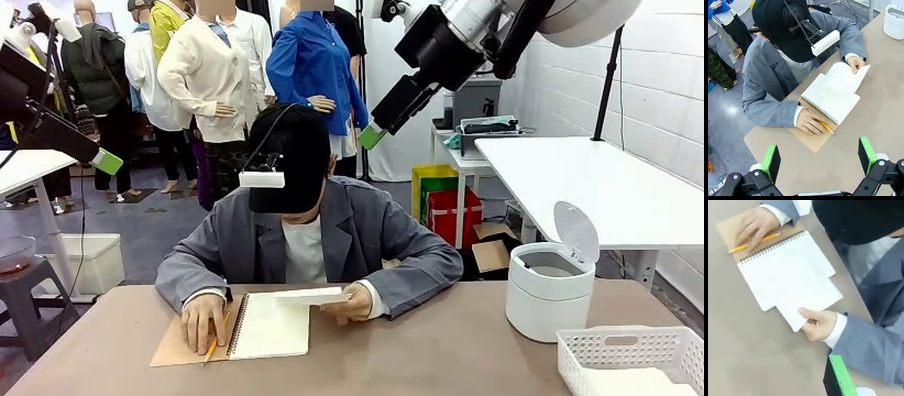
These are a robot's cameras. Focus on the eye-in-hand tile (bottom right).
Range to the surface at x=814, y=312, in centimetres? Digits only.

51.0

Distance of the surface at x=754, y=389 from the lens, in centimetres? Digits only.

50.3

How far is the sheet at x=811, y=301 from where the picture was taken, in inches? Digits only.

23.1

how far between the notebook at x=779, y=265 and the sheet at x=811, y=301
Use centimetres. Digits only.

11.9

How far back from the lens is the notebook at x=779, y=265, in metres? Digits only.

0.600

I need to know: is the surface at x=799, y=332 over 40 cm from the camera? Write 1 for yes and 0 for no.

1

